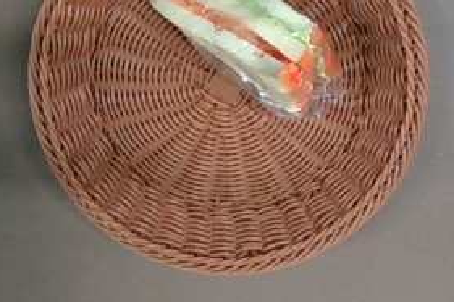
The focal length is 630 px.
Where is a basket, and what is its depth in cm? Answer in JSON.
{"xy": [126, 178], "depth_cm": 52.4}
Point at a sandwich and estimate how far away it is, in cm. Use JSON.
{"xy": [249, 36], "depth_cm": 39.3}
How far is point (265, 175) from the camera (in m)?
0.524
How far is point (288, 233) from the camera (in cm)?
50.9
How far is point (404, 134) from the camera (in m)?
0.464
